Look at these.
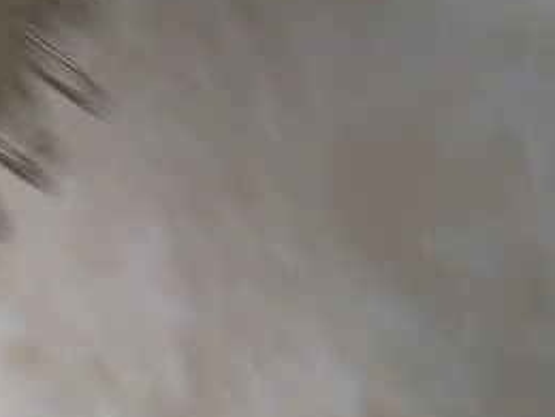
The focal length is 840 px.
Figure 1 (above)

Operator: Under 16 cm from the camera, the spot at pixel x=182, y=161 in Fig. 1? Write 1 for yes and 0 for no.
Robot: 0
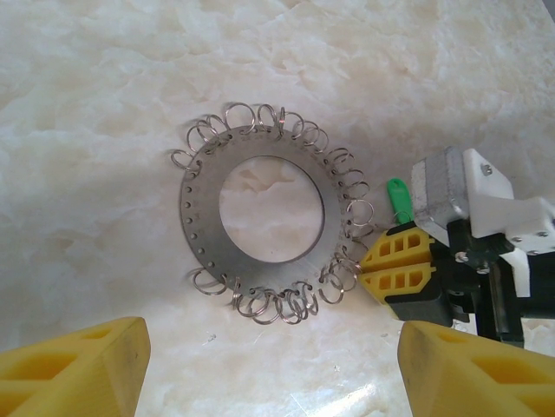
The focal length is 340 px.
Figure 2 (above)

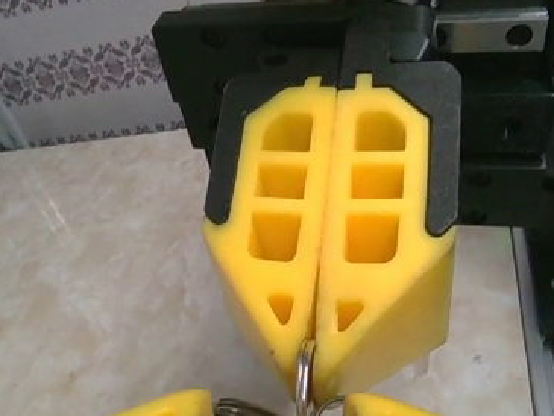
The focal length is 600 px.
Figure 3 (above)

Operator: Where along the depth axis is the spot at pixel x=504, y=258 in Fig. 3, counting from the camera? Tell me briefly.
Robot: I'd estimate 47.5 cm.
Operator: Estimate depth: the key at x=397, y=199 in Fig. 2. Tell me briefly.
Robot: I'd say 30.8 cm.
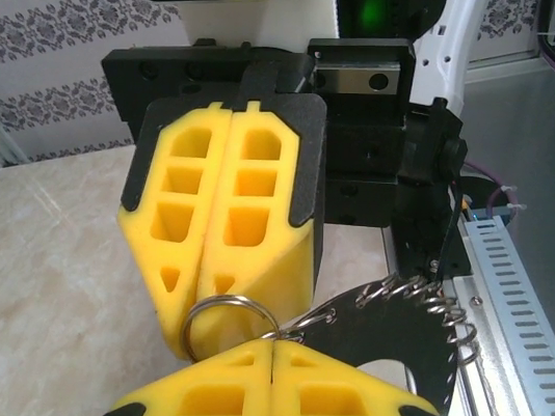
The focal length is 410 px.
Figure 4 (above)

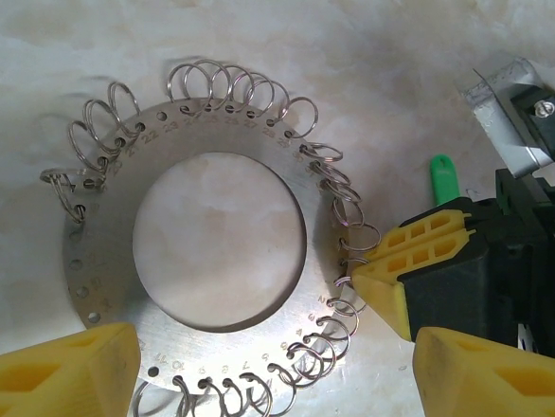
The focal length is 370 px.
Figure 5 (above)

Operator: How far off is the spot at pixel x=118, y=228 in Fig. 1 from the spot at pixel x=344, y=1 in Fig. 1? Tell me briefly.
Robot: It's about 11.4 cm.
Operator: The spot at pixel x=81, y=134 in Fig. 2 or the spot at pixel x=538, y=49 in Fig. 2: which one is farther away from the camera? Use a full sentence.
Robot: The spot at pixel x=538, y=49 in Fig. 2 is the farther one.
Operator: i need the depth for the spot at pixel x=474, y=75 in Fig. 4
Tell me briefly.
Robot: It's about 64.5 cm away.
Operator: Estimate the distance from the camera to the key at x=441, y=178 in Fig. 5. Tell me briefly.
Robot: It's 24.9 cm away.
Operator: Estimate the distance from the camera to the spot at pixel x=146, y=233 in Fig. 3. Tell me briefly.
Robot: Somewhere near 63.1 cm.
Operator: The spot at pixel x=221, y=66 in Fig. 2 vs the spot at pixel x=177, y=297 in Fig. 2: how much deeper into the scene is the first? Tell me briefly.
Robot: About 6.5 cm further away.
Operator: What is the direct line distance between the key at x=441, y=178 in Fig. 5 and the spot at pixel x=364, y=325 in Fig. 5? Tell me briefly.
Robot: That's roughly 11.2 cm.
